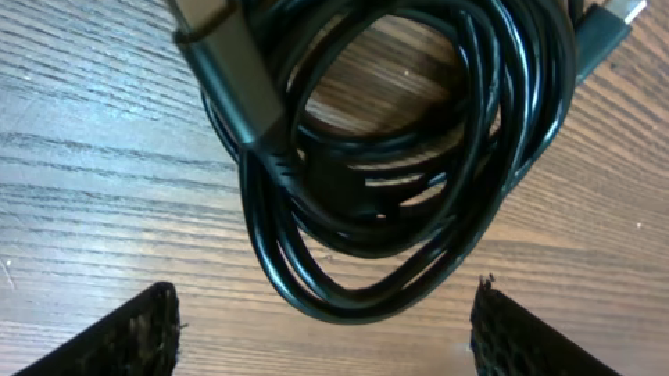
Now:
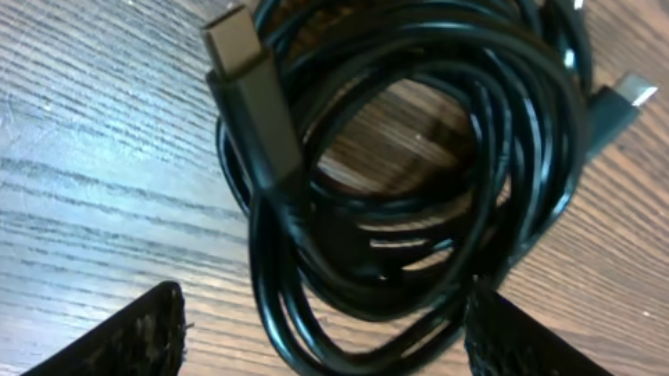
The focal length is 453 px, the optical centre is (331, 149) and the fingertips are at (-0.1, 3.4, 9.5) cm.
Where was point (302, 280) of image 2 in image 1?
[299, 226]
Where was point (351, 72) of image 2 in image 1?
[330, 14]
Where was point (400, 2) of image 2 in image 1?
out of view
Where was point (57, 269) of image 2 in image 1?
[65, 234]
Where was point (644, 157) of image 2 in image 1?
[637, 73]
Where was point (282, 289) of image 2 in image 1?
[279, 237]
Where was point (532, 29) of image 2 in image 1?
out of view
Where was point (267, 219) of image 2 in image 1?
[256, 172]
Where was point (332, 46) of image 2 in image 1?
out of view
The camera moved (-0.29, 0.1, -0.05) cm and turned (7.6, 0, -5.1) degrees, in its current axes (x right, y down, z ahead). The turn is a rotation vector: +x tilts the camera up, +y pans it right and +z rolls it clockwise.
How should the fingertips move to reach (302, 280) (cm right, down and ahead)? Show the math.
Match in image 1: (299, 226)
Lens distortion: small
Without the rotation = (299, 226) rotated by (-7.6, 0, 5.1) degrees = (288, 286)
Parallax in x = 288 - 302 = -14 px
Pixels from centre = 288 - 331 = -43 px
Depth = (focal length * move right - pixels from centre * move ahead) / parallax = (453 * (-0.29) - (-43) * (-0.05)) / (-14) = (-131.37 - 2.15) / (-14) = -133.52 / (-14) = 9.5 cm
Right of the camera = (x - centre x) * depth / focal length = (302 - 331) * 9.5 / 453 = -0.6 cm
Down from the camera = (y - centre y) * depth / focal length = (280 - 149) * 9.5 / 453 = 2.7 cm
Offset = (right, down, depth) - fingertips = (-0.6, 2.7, 9.5) - (-0.1, 3.4, 9.5) = (-0.5, -0.7, 0.0) cm
Between the fingers? yes
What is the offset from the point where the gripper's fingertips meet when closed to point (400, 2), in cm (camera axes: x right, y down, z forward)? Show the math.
Match in image 1: out of view, so can't triangulate
Depth ~ 10.9 cm
Right of the camera = (x - centre x) * depth / focal length = (400 - 331) * 10.9 / 453 = 1.7 cm
Down from the camera = (y - centre y) * depth / focal length = (2 - 149) * 10.9 / 453 = -3.5 cm
Offset = (right, down, depth) - fingertips = (1.7, -3.5, 10.9) - (-0.1, 3.4, 9.5) = (1.8, -6.9, 1.4) cm
Between the fingers? no
